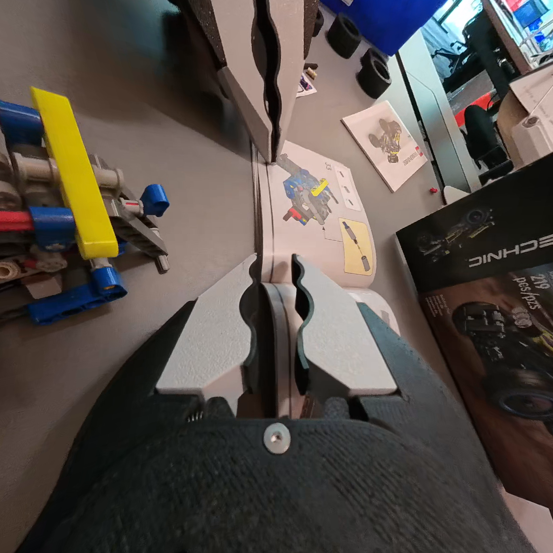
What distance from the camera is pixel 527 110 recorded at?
249 millimetres

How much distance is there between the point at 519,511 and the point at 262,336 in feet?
1.002

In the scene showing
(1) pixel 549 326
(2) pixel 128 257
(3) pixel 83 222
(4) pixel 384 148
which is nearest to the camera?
(3) pixel 83 222

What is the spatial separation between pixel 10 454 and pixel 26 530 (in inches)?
1.03

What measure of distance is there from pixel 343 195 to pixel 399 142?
17.6 cm

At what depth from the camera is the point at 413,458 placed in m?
0.047

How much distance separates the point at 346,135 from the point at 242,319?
0.879ft

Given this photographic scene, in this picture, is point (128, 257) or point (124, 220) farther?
point (128, 257)

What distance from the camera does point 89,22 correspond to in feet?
0.494

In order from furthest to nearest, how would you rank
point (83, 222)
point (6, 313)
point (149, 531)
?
point (6, 313) → point (83, 222) → point (149, 531)

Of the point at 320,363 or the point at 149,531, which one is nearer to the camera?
the point at 149,531

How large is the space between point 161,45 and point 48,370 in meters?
0.225

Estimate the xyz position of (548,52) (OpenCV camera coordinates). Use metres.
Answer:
(1.442, -1.187, 1.230)

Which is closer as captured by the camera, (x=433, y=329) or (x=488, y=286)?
(x=488, y=286)

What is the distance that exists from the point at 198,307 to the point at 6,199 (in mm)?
60

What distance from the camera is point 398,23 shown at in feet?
1.178

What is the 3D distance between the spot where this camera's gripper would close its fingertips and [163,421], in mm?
112

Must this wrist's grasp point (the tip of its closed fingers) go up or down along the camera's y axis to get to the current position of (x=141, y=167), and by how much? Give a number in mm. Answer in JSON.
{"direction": "up", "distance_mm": 52}

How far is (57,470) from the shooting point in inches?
3.53

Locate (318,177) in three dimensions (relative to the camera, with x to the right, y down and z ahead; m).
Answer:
(0.039, -0.091, 0.214)

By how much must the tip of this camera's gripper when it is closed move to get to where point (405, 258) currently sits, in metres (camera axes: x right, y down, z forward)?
(0.134, -0.004, 0.088)

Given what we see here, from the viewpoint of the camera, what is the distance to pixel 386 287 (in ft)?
0.720

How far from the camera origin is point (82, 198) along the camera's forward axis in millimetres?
66

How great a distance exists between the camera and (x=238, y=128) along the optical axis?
0.187 meters

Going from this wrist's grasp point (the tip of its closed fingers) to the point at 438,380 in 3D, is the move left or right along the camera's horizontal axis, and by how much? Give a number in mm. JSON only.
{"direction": "right", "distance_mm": 46}

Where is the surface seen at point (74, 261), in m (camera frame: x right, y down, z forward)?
(-0.079, -0.006, 0.090)

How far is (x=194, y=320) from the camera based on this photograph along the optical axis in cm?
8.4
